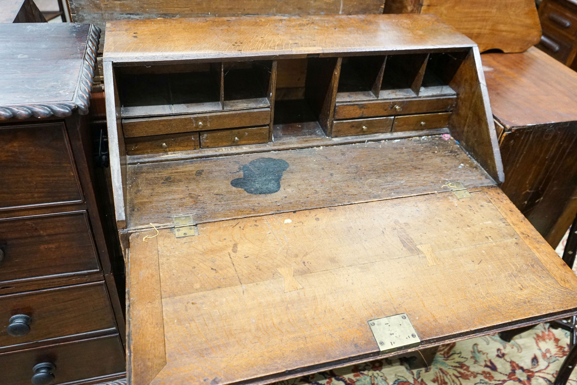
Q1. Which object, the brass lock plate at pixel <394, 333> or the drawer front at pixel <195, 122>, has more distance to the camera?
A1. the drawer front

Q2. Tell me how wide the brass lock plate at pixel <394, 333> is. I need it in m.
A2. about 0.07 meters

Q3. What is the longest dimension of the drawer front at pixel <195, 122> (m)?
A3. about 0.34 meters

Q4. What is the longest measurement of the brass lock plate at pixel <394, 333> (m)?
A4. about 0.10 meters

